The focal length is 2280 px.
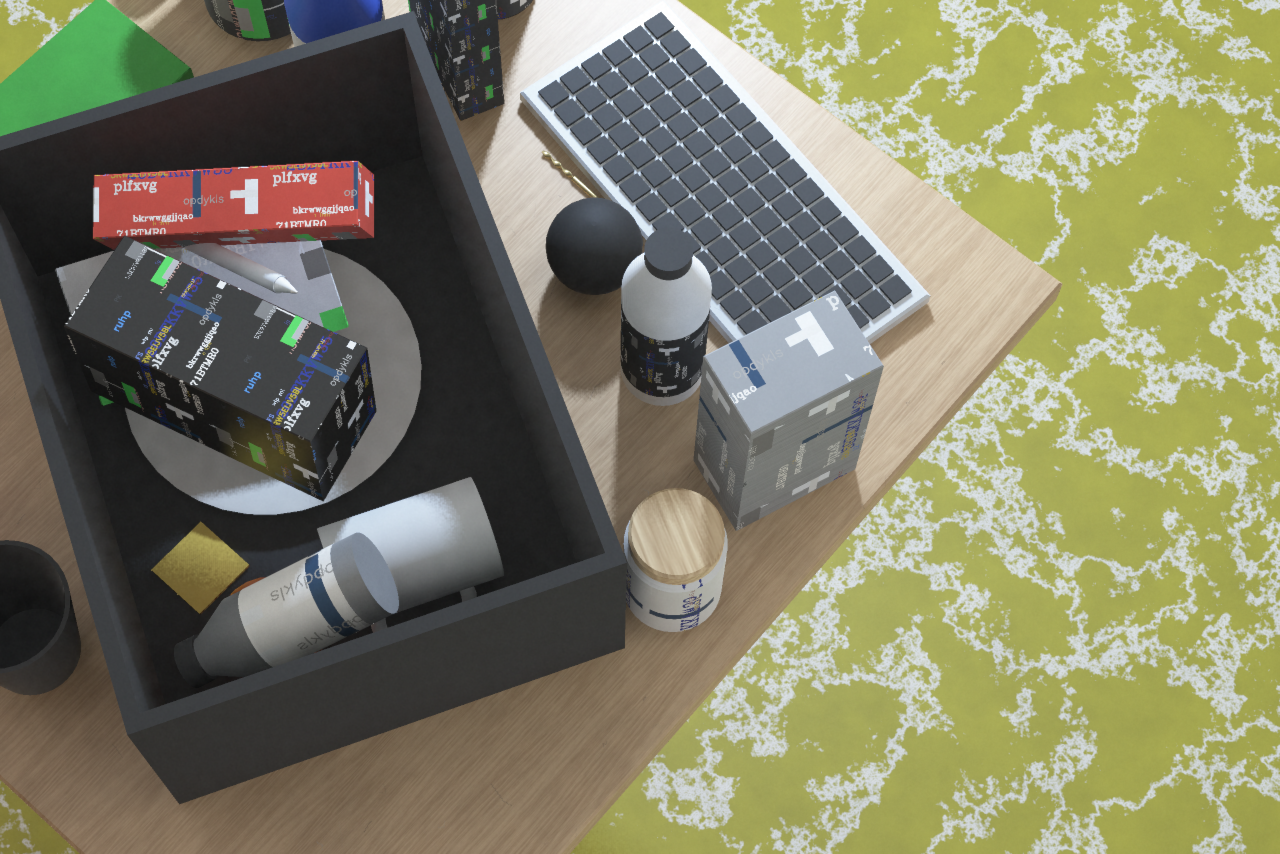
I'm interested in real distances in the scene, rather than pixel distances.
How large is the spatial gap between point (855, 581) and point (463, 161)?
1028 mm

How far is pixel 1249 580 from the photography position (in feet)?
7.710

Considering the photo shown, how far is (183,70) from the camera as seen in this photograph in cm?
162.2

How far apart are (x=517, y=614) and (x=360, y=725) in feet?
0.509

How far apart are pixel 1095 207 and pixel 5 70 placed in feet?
4.029

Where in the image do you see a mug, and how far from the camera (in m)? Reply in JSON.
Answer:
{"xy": [429, 543], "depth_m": 1.418}

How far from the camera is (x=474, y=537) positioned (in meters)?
1.422

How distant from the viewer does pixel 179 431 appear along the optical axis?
143.0 cm

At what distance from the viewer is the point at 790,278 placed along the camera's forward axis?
1569 millimetres

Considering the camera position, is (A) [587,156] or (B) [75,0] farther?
(B) [75,0]

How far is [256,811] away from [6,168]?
437mm

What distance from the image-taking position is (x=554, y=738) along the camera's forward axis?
146.0 centimetres

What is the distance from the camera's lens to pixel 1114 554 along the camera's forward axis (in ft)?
7.739

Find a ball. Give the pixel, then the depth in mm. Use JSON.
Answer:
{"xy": [593, 245], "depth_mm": 1525}

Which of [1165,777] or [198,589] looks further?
[1165,777]

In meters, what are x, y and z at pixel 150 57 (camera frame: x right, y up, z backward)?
(-0.349, 0.264, -1.626)

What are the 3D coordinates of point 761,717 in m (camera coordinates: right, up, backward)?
(0.122, -0.292, -2.287)

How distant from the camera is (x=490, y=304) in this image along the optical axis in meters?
1.499
